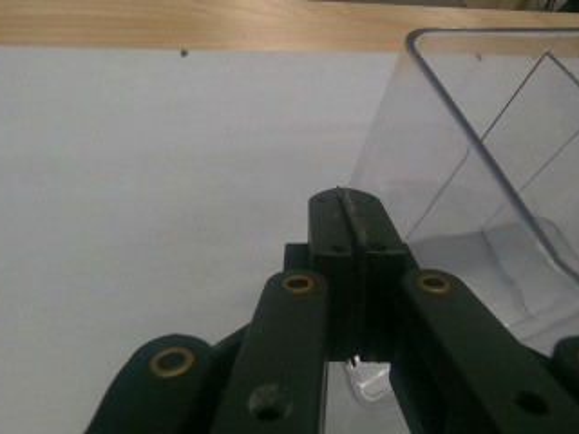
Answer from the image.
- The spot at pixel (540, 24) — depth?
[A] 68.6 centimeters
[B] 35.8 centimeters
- B
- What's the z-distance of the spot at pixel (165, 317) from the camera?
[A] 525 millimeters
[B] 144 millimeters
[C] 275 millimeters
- B
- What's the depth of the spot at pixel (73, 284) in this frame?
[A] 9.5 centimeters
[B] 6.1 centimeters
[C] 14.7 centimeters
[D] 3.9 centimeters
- C
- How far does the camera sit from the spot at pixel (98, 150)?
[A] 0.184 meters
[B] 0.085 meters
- A
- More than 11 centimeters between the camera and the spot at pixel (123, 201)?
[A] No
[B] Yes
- B
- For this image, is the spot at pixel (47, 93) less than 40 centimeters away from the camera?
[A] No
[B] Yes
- B
